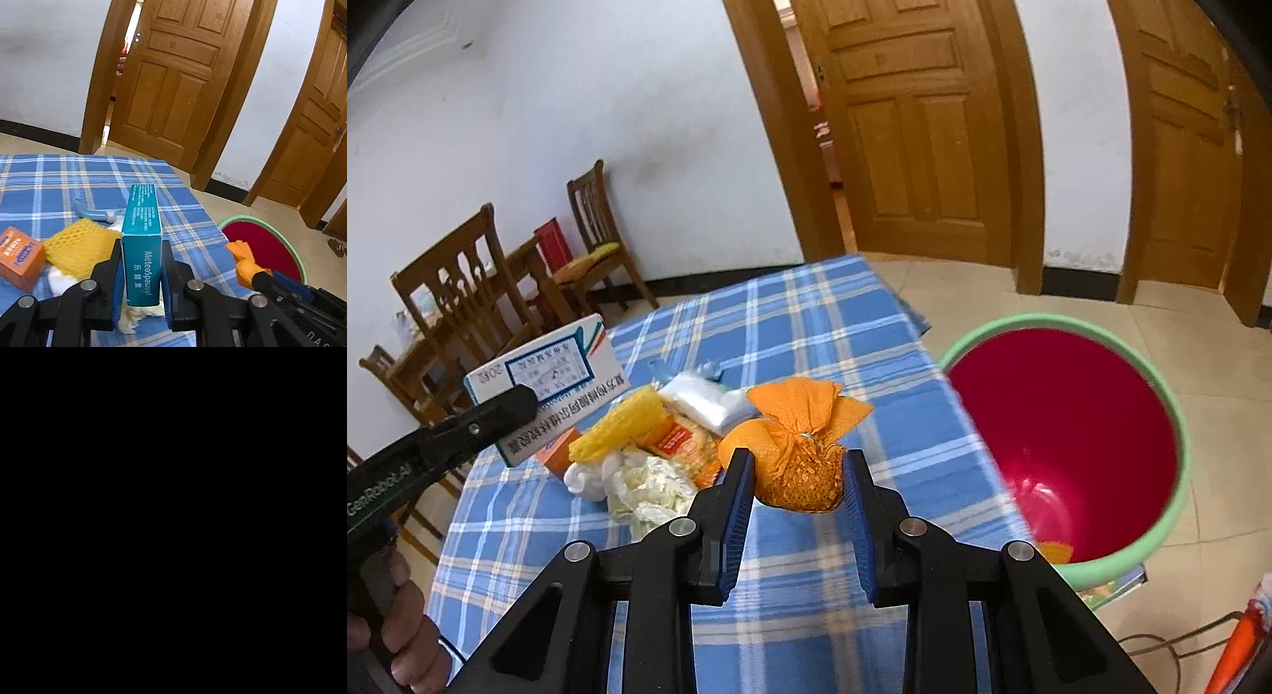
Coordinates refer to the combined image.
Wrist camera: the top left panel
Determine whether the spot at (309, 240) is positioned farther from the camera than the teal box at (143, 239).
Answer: yes
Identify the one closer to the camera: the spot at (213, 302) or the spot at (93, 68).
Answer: the spot at (213, 302)
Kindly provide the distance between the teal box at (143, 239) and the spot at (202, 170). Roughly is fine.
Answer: 1.43 meters
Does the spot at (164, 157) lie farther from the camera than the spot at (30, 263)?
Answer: yes
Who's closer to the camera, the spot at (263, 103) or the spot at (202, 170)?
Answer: the spot at (263, 103)
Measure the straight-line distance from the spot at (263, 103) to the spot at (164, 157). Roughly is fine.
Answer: 0.90 meters
